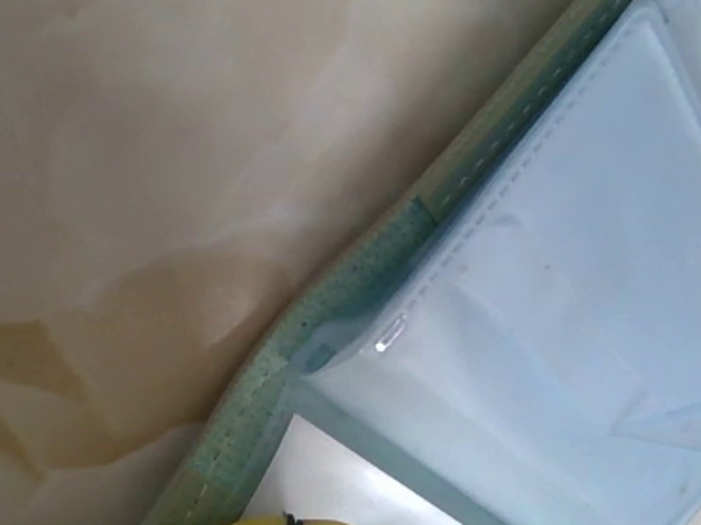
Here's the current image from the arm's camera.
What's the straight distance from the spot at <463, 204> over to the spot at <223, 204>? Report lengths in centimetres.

3.1

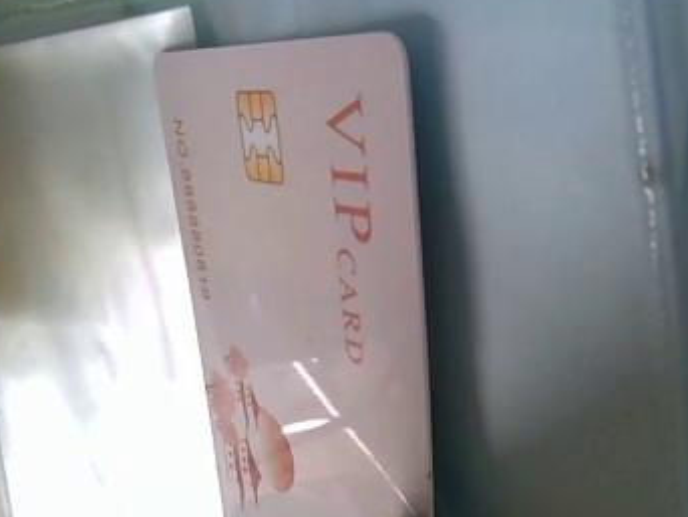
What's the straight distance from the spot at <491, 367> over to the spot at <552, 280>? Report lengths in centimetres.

1.4

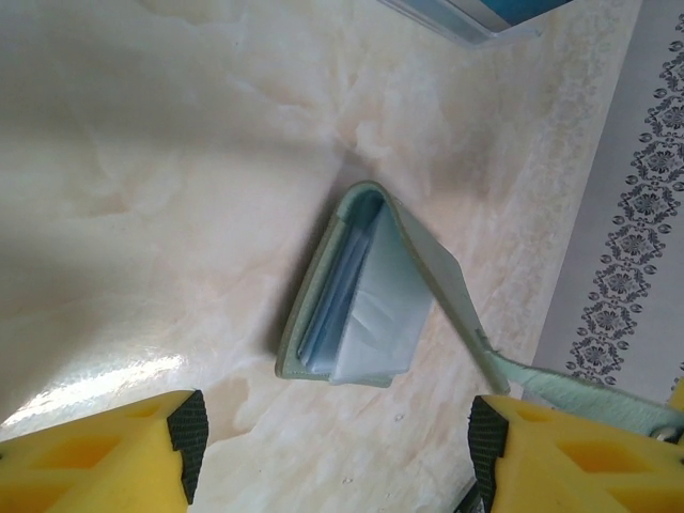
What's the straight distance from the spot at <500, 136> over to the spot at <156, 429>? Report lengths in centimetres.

26.2

